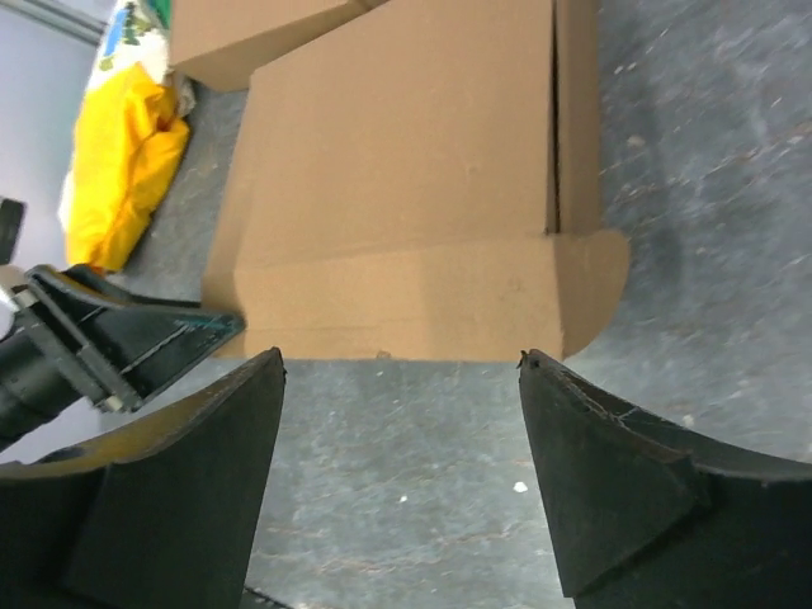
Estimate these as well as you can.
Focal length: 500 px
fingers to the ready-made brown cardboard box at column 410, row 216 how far 133 millimetres
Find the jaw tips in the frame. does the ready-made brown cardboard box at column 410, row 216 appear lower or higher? higher
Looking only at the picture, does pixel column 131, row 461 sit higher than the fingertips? no
